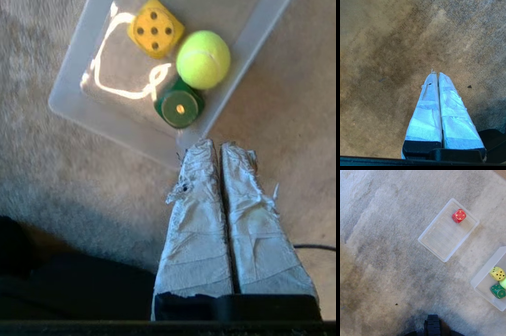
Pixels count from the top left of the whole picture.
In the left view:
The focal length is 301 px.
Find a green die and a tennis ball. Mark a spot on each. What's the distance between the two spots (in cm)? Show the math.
Green die: at (179, 105), depth ≈ 36.8 cm
Tennis ball: at (202, 59), depth ≈ 33.9 cm
Difference in the image plane ≈ 5.3 cm
Depth difference = 36.8 − 33.9 = 2.9 cm
Total distance = √(difference in the image plane² + depth difference²) = √(5.3² + 2.9²) = 6.0 cm
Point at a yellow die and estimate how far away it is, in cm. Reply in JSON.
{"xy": [156, 29], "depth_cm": 33.0}
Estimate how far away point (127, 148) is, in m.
0.45
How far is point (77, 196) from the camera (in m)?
0.48
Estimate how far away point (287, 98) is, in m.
0.42
